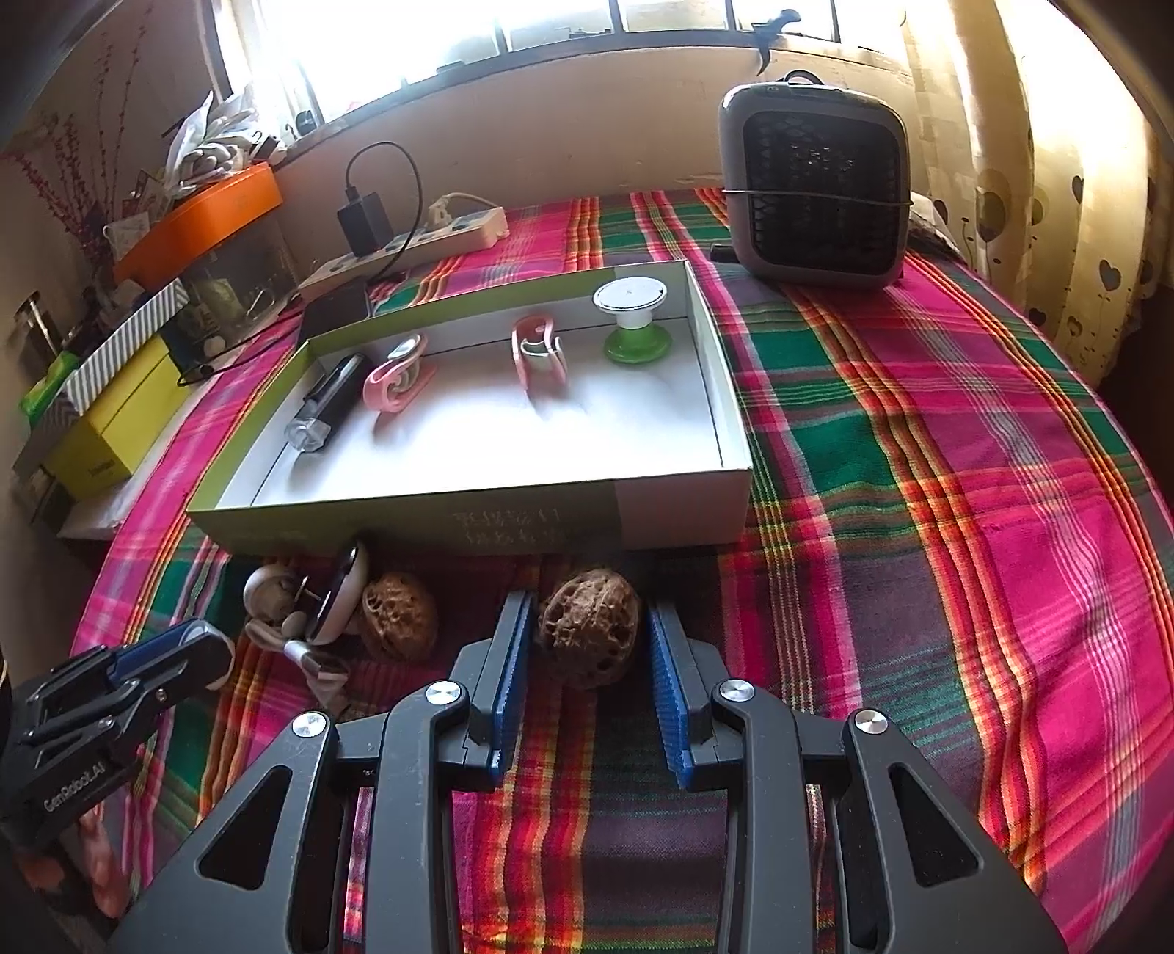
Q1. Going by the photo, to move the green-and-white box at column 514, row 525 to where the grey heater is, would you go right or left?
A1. right

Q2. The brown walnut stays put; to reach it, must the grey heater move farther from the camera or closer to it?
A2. closer

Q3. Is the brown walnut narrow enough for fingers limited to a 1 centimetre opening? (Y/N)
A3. N

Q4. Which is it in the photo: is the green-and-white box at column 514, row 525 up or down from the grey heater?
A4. down

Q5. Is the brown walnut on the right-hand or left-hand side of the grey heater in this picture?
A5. left

